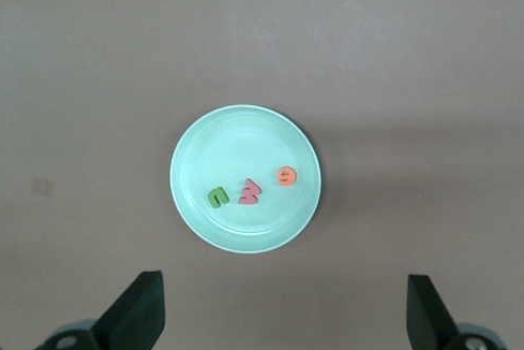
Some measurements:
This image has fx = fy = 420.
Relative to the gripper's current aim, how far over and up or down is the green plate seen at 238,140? left by 90 mm, up by 3 mm
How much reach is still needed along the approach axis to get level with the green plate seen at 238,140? 394 mm
